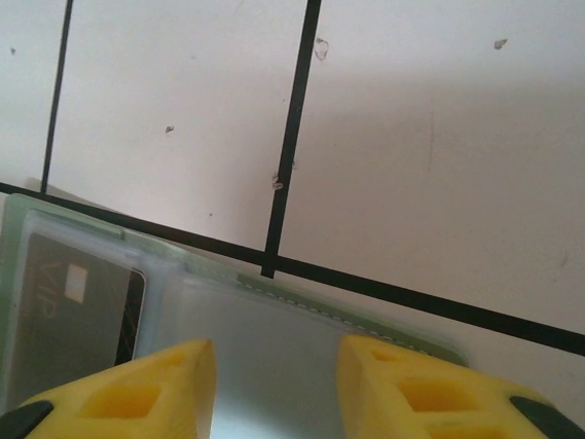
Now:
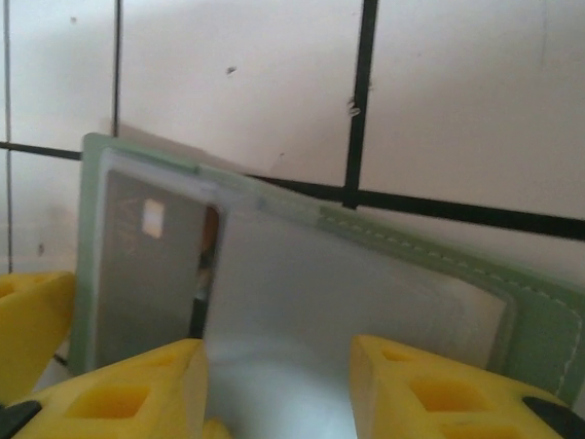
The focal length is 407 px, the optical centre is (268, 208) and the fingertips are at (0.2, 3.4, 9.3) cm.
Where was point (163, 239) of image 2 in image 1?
[85, 303]
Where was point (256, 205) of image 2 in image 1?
[181, 271]
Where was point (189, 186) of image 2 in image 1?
[113, 251]
